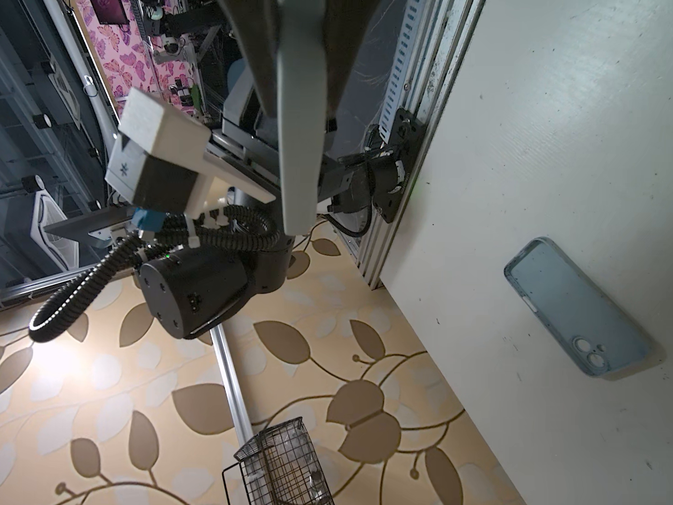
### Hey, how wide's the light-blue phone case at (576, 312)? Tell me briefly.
Looks like 76 mm.

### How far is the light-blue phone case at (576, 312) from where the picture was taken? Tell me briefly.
Estimated at 348 mm.

